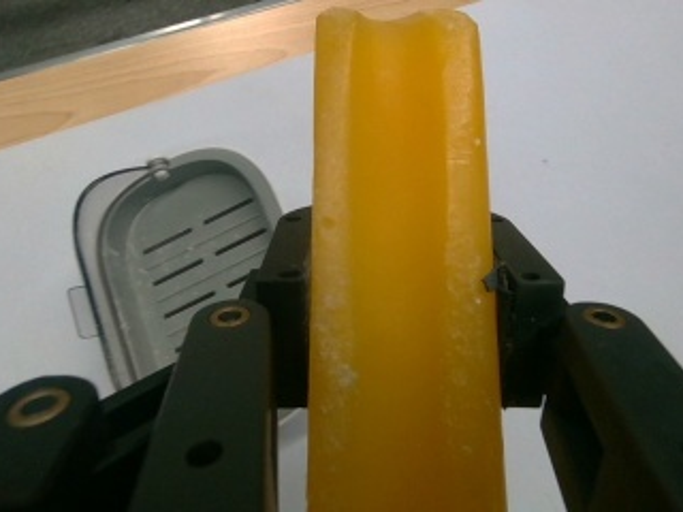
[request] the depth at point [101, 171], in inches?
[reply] about 9.9 inches
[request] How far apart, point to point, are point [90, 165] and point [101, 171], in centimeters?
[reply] about 0.7 centimeters
